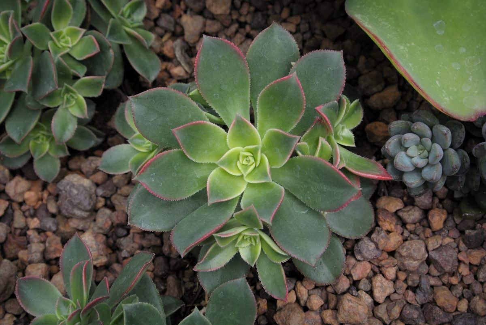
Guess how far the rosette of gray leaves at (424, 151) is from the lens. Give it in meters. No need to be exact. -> Estimated at 0.40 m.
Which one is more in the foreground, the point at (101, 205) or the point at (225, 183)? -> The point at (225, 183) is nearer the lens.
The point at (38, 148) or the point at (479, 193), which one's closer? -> Pretty sure it's the point at (479, 193).
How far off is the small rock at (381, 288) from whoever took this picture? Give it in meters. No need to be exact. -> Somewhere near 0.42 m.
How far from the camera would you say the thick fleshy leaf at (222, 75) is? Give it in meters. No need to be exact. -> About 0.38 m.
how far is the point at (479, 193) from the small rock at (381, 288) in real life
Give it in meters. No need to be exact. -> The distance is about 0.08 m.
